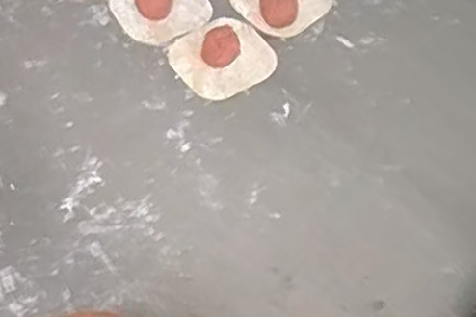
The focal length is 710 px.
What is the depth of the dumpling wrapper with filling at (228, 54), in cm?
61.7
